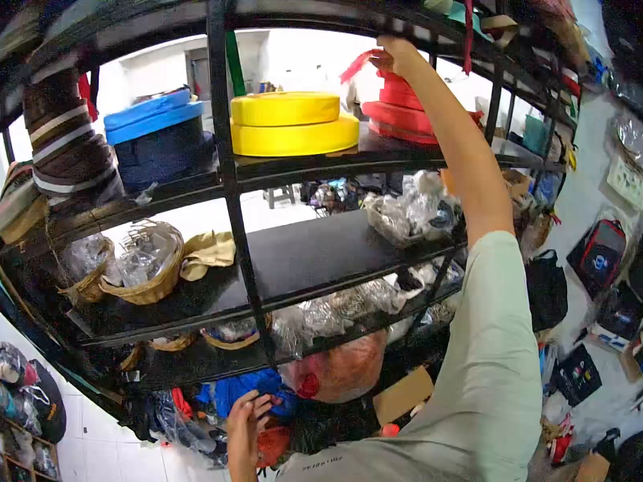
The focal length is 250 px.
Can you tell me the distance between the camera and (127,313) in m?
0.448

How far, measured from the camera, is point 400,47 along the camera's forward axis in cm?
28.6

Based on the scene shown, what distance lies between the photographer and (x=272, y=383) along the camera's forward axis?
0.646m

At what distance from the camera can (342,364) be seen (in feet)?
2.380

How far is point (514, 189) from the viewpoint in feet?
2.666

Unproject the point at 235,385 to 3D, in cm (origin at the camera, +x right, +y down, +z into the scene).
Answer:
(-25.6, 43.1, 61.7)

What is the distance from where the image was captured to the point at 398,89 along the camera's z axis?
423mm

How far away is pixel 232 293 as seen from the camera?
18.76 inches

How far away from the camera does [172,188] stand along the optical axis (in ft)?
0.890

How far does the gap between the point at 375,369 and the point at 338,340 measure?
0.778 ft

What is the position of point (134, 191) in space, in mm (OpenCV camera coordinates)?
(-246, -69, 255)

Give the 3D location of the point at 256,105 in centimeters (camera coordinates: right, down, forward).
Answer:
(-9.1, -19.6, 30.8)

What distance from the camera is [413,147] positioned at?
1.469 feet

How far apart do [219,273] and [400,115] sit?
497mm
